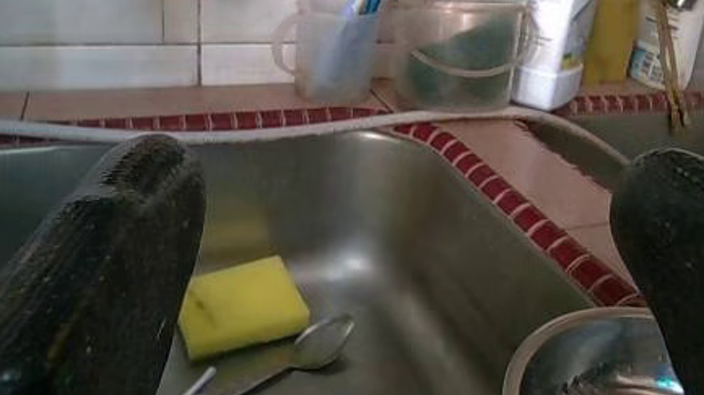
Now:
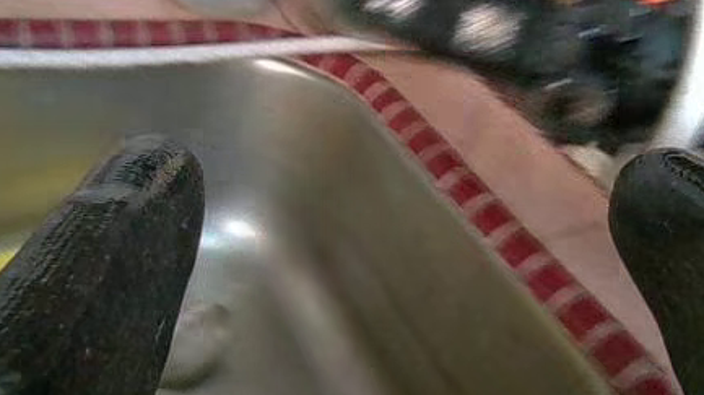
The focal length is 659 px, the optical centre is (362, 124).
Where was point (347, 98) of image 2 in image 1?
[426, 153]
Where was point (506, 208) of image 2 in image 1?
[539, 213]
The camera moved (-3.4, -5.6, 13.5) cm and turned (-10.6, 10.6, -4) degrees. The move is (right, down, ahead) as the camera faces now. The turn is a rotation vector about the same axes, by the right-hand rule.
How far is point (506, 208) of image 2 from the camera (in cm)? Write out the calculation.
In image 1: (539, 213)
Lens distortion: small
Corrected for the turn = (539, 213) rotated by (10.6, -10.6, 4) degrees = (410, 97)
Disparity in y = 97 - 208 = -111 px
Pixels from centre = 97 - 124 = -27 px
Depth = (focal length * move down - pixels from centre * move ahead) / disparity = (659 * (-5.6) - (-27) * 13.5) / (-111) = (-3690.4 - (-364.5)) / (-111) = -3325.9 / (-111) = 30.0 cm
